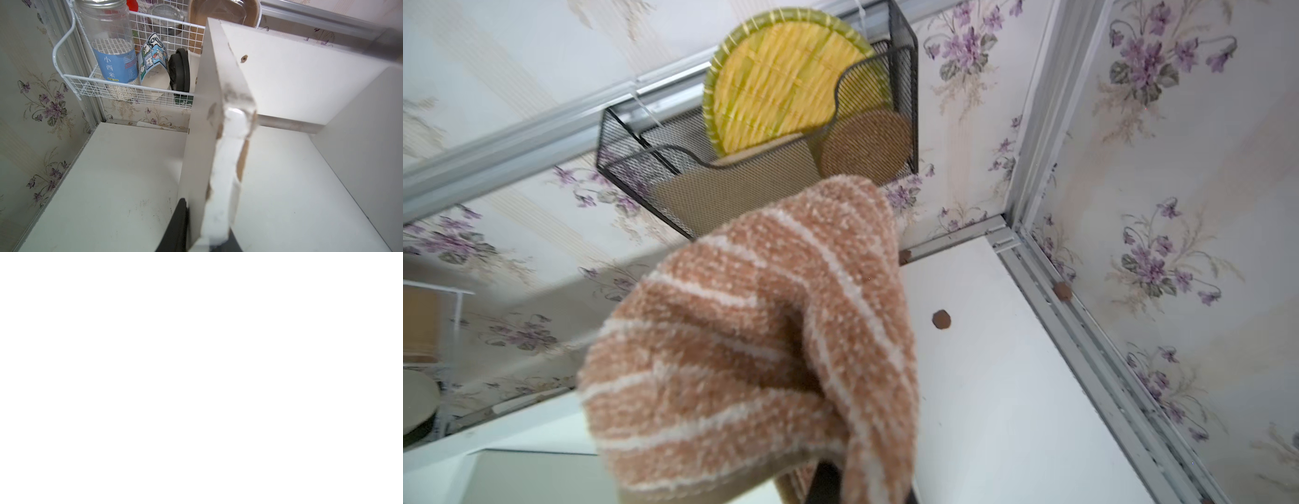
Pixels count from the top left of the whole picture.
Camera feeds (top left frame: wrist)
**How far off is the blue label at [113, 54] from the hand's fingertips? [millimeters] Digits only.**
222

